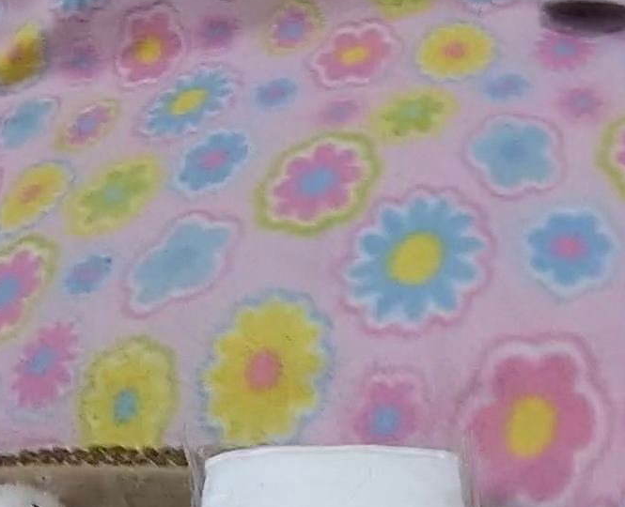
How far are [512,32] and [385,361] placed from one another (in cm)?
26.8

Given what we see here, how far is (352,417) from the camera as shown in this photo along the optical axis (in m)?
0.271

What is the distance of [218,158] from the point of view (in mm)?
416

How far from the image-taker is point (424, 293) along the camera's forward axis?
0.982 feet

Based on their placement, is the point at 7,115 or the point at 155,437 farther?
the point at 7,115

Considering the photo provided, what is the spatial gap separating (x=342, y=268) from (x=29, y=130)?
0.307m

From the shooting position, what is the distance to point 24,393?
12.45 inches

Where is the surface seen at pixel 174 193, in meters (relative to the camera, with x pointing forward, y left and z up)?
(0.403, 0.080, 0.036)

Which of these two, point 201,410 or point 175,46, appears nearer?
point 201,410

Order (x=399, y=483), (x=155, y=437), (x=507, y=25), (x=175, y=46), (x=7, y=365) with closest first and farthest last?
(x=399, y=483), (x=155, y=437), (x=7, y=365), (x=507, y=25), (x=175, y=46)

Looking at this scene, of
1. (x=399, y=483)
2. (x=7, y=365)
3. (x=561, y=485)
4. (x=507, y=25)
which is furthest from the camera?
(x=507, y=25)

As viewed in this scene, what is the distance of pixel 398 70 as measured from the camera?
0.436 metres

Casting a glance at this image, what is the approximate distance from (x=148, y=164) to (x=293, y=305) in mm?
174

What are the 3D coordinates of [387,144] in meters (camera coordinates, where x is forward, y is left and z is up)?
(0.380, -0.040, 0.060)

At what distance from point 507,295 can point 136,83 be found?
34.0cm

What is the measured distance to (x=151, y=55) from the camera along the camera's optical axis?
51.7 cm

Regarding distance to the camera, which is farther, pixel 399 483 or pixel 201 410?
pixel 201 410

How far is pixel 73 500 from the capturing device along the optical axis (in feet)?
0.904

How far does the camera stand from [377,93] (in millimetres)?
423

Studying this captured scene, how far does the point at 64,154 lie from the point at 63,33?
0.124m

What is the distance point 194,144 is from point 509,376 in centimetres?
25.5

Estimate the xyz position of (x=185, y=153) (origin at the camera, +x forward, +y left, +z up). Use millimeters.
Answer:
(429, 78, 63)

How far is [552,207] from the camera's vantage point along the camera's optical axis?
0.318 metres
